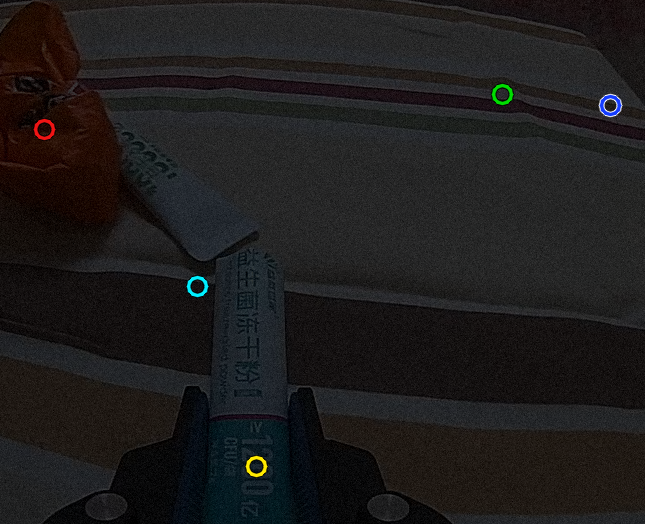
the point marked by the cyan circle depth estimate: 15.5 cm
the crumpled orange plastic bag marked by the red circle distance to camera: 15.1 cm
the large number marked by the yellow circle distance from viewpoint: 9.6 cm
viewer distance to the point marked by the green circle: 24.3 cm
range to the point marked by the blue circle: 25.1 cm
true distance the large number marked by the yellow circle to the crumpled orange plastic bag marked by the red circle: 12.4 cm
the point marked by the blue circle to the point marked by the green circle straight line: 6.8 cm
